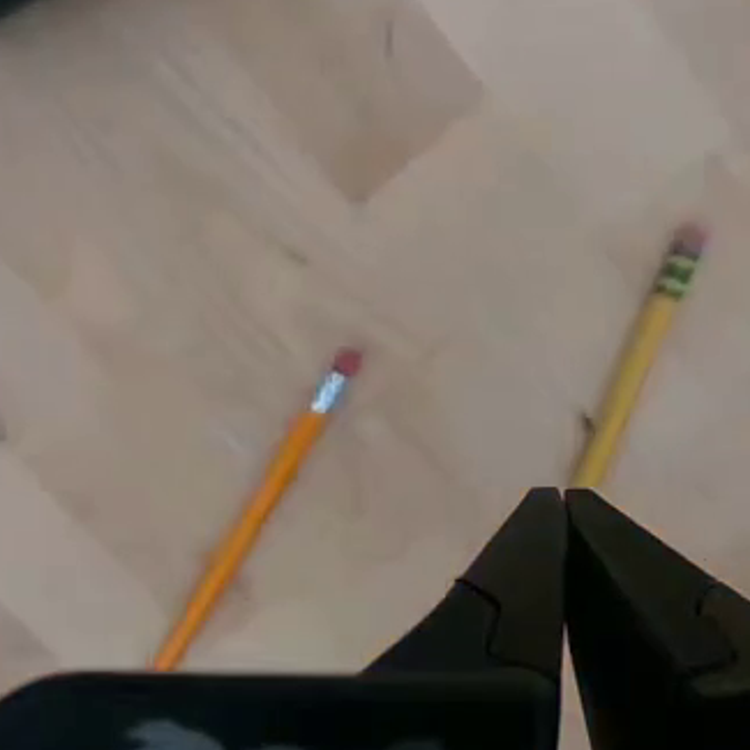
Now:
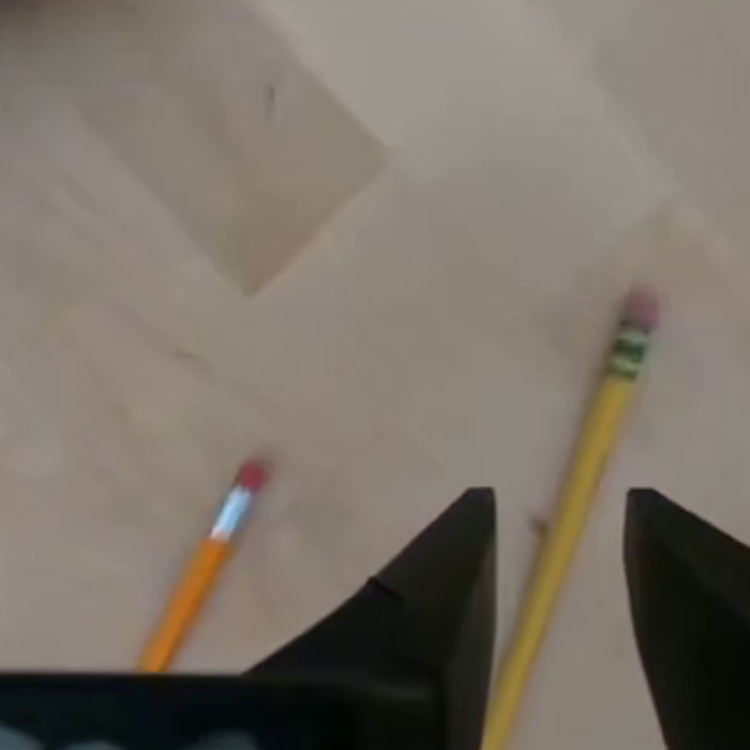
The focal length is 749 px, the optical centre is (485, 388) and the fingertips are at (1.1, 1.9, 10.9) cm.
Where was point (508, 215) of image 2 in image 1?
[583, 150]
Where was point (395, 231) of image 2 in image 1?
[485, 159]
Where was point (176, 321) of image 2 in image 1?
[291, 225]
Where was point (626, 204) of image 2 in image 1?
[686, 150]
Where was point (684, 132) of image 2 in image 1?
[740, 90]
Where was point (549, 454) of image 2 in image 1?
[601, 359]
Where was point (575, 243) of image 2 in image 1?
[638, 178]
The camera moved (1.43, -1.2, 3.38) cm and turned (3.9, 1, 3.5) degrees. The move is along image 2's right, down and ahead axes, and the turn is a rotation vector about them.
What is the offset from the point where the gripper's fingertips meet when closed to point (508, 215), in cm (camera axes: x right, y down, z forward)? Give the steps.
Same point in image 1: (583, 150)
Lens distortion: small
Without the rotation = (583, 150) rotated by (-3.9, -1, -3.5) degrees = (555, 200)
Parallax in x = 555 − 508 = 47 px
Pixels from centre = 555 − 485 = 70 px
Depth = (focal length × move right − pixels from centre × move ahead) / parallax = (749 × 1.43 − 70 × 3.38) / 47 = (1071.07 − 236.6) / 47 = 834.47 / 47 = 17.8 cm
Right of the camera = (x − centre x) × depth / focal length = (508 − 485) × 17.8 / 749 = 0.5 cm
Down from the camera = (y − centre y) × depth / focal length = (215 − 388) × 17.8 / 749 = -4.1 cm
From the fingertips = (right, down, depth) − fingertips = (0.5, -4.1, 17.8) − (1.1, 1.9, 10.9) = (-0.6, -6.0, 6.9) cm
Between the fingers? no
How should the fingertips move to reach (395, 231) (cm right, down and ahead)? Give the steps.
Same point in image 1: (485, 159)
Lens distortion: small
Without the rotation = (485, 159) rotated by (-3.9, -1, -3.5) degrees = (460, 214)
Parallax in x = 460 − 395 = 65 px
Pixels from centre = 460 − 485 = -25 px
Depth = (focal length × move right − pixels from centre × move ahead) / parallax = (749 × 1.43 − (-25) × 3.38) / 65 = (1071.07 − (-84.5)) / 65 = 1155.57 / 65 = 17.8 cm
Right of the camera = (x − centre x) × depth / focal length = (395 − 485) × 17.8 / 749 = -2.1 cm
Down from the camera = (y − centre y) × depth / focal length = (231 − 388) × 17.8 / 749 = -3.7 cm
From the fingertips = (right, down, depth) − fingertips = (-2.1, -3.7, 17.8) − (1.1, 1.9, 10.9) = (-3.2, -5.6, 6.9) cm
Between the fingers? no
